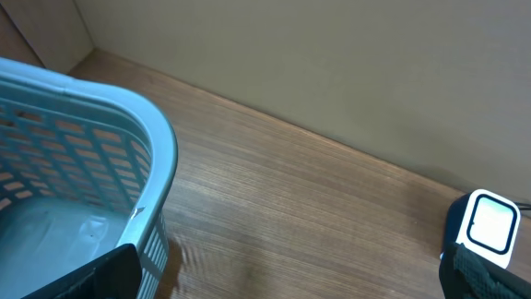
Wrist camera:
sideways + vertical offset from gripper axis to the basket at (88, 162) left by 8.6 inches and down by 3.1 inches
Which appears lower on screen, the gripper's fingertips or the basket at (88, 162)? the gripper's fingertips
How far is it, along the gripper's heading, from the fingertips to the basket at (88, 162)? about 8.4 inches
